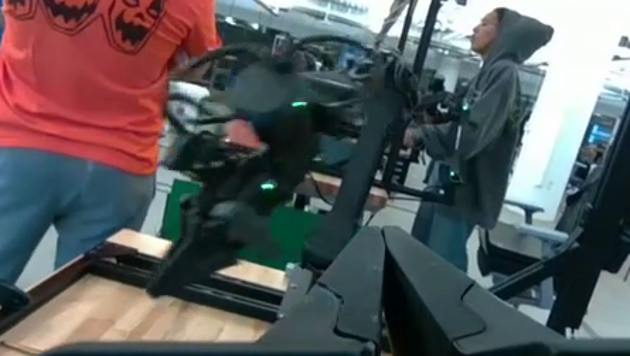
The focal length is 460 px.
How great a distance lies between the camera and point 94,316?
0.636 m

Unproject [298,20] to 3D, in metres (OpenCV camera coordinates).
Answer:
(-0.174, -1.677, 4.866)

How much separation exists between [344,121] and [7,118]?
789 mm

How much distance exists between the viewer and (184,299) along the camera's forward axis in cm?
72.9

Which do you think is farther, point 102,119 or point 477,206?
point 477,206

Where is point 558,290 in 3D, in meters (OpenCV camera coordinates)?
(0.369, 0.169, 0.674)

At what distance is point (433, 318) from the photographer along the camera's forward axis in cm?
6.5

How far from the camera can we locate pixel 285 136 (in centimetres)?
43.1

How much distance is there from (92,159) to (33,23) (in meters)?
0.282

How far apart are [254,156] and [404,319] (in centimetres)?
34.9

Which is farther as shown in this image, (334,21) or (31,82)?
(334,21)

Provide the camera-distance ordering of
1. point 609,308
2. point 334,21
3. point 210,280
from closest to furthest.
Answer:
point 210,280, point 609,308, point 334,21

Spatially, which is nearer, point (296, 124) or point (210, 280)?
point (296, 124)

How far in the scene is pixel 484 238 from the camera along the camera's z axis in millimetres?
2248

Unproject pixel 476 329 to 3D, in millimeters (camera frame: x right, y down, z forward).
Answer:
(21, 20, 59)

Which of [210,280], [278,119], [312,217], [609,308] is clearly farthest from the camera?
[609,308]

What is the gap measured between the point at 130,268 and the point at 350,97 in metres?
0.479

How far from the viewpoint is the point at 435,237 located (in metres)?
1.946

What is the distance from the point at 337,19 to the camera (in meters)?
4.804

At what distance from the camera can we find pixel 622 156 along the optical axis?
612 millimetres

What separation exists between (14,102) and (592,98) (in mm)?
4277

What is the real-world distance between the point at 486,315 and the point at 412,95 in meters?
0.650

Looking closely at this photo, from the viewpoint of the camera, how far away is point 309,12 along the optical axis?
4832mm
